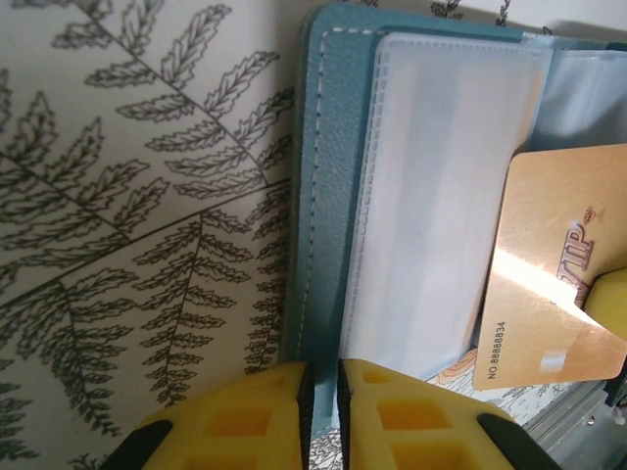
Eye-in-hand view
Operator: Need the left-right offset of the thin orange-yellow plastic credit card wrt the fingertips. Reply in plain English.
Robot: The lateral offset of the thin orange-yellow plastic credit card from the gripper fingertips is 6.6 centimeters to the right.
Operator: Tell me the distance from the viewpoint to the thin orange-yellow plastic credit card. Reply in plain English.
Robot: Measured from the camera, the thin orange-yellow plastic credit card is 11.1 centimeters away.
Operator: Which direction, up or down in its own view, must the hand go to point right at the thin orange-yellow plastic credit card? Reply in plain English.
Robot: To be aimed dead at the thin orange-yellow plastic credit card, I should move in my camera view up.
